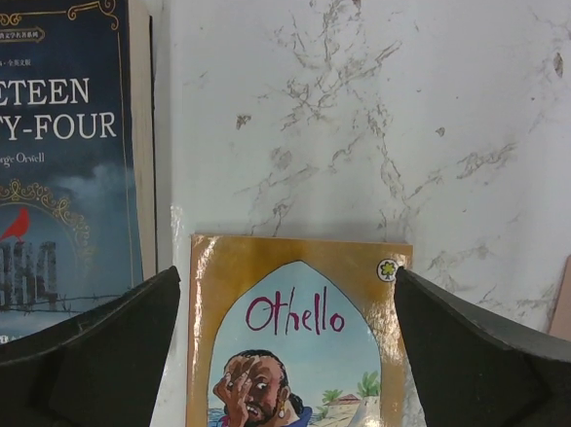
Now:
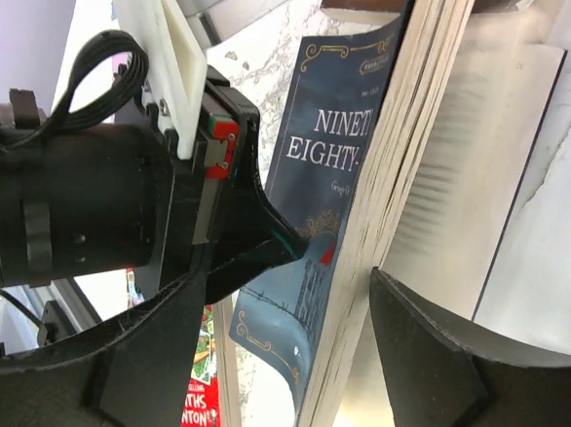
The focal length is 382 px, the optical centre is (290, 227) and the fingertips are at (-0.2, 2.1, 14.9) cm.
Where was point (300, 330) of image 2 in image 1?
[0, 317]
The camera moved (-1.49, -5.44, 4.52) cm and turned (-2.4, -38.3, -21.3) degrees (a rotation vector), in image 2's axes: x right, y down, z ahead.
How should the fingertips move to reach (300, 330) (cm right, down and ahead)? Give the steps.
Same point in image 1: (0, 317)
Lens distortion: small
Without the rotation = (0, 317) rotated by (2.4, 38.3, 21.3) degrees = (287, 237)
Disparity in y = 237 - 330 = -93 px
Pixels from centre = 237 - 227 = 10 px
Depth = (focal length · move down - pixels from centre · move ahead) / disparity = (382 · (-5.44) - 10 · 4.52) / (-93) = (-2078.08 - 45.2) / (-93) = -2123.28 / (-93) = 22.8 cm
Right of the camera = (x - centre x) · depth / focal length = (300 - 290) · 22.8 / 382 = 0.6 cm
Down from the camera = (y - centre y) · depth / focal length = (330 - 227) · 22.8 / 382 = 6.1 cm
Offset = (right, down, depth) - fingertips = (0.6, 6.1, 22.8) - (-0.2, 2.1, 14.9) = (0.8, 4.0, 7.9) cm
Would closing now pinch that exact spot? no
